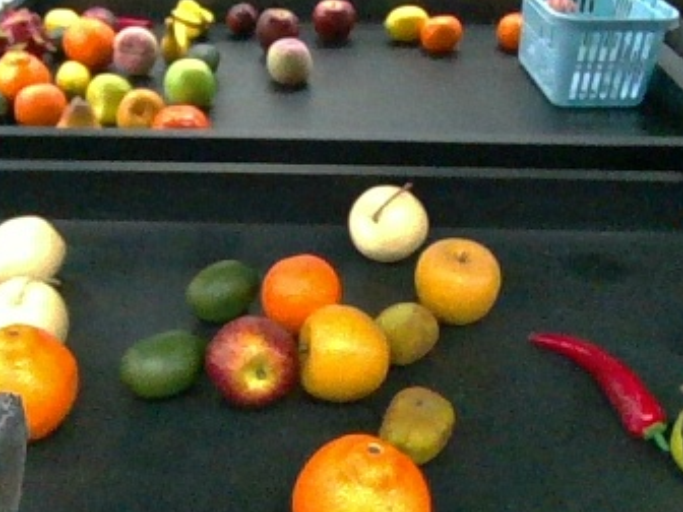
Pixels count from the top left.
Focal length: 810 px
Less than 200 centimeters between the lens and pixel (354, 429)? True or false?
True.

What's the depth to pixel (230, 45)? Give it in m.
Somewhere near 1.655 meters.

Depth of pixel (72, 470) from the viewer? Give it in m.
Approximately 0.649 meters.

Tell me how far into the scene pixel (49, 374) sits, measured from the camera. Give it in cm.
Pixel (49, 374) sits about 65.0 centimeters away.

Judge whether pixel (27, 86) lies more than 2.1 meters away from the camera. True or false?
False.

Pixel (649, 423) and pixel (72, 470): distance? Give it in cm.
Around 48.4 centimeters, point to point.

